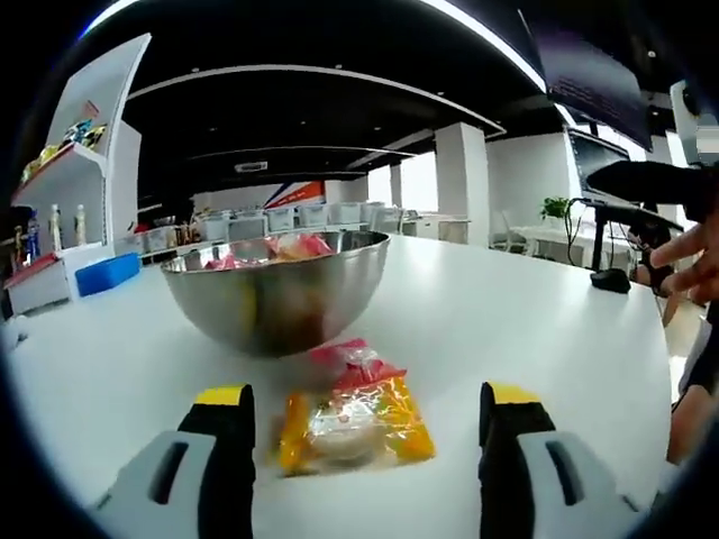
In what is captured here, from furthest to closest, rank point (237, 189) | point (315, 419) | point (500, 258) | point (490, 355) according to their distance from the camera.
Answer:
point (237, 189), point (500, 258), point (490, 355), point (315, 419)

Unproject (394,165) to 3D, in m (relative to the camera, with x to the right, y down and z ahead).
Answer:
(0.718, -2.897, 5.881)

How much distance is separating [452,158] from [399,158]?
229.4 centimetres

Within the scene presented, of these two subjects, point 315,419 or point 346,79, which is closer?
point 315,419

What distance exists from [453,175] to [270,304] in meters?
4.436

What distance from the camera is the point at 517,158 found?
11.960 ft

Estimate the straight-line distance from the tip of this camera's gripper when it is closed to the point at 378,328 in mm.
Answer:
103

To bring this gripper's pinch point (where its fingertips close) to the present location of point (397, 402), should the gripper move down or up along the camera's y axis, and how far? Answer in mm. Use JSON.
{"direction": "down", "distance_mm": 19}

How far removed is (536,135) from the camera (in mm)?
3092

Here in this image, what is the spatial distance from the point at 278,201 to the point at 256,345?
27.765ft

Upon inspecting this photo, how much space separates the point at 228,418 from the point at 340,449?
0.170 feet

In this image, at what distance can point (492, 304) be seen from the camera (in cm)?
25.9

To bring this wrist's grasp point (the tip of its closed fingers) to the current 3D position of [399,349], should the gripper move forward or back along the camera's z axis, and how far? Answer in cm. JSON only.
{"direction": "forward", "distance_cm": 6.4}

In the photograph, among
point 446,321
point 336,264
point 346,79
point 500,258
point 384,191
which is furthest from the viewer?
point 384,191

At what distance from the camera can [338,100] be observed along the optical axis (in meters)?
2.914

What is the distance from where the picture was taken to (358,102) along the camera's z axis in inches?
119.61

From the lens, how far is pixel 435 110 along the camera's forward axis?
10.654 ft

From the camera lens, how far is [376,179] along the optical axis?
6306 millimetres

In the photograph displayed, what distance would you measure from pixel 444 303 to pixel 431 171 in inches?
218.09

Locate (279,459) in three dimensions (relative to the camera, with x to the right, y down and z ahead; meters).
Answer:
(-0.044, 0.092, 0.084)

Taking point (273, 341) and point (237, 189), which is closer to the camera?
point (273, 341)

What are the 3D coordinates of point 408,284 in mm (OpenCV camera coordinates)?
(61, 17, 355)

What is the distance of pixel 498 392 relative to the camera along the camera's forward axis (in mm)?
81

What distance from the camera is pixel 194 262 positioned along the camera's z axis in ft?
0.633

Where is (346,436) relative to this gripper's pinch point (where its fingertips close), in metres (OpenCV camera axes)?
(-0.007, 0.023, -0.035)

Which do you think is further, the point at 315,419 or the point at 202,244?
the point at 202,244

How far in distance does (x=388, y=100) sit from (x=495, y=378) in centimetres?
398.0
